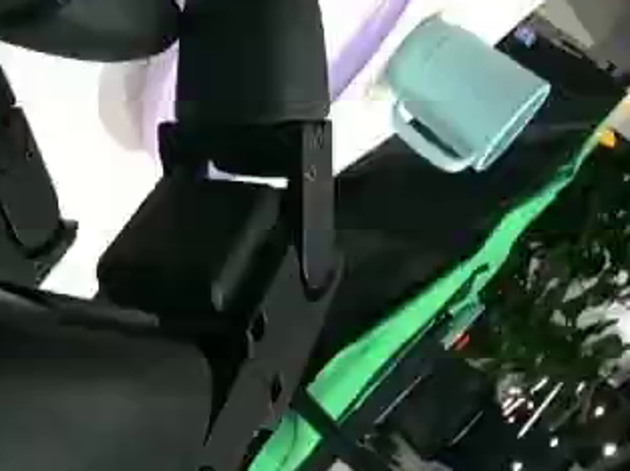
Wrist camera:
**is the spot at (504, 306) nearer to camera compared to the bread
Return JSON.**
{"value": null}

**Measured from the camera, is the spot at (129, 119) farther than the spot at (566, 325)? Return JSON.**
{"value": false}

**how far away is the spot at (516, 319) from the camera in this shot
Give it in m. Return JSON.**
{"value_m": 4.39}

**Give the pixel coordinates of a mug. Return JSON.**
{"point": [463, 95]}

